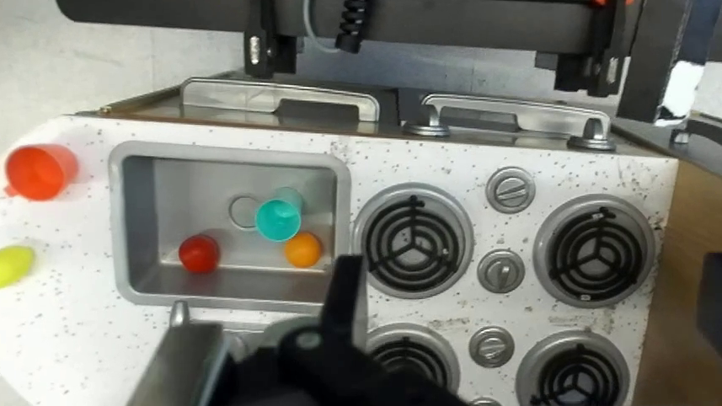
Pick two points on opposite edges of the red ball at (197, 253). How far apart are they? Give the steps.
True size ≈ 4.5 cm
Opposite edges: (178, 253), (219, 253)
Apparent size = 219 − 178 = 41 px
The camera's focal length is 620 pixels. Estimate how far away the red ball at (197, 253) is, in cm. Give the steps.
Distance from the camera = focal length × true size / apparent size = 620 × 4.5 / 41 = 68.0 cm
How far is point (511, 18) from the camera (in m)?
0.475
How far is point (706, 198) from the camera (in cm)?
59.5
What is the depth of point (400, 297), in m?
0.678
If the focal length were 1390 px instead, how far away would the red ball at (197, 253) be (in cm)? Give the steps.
Distance from the camera = focal length × true size / apparent size = 1390 × 4.5 / 41 = 152.6 cm
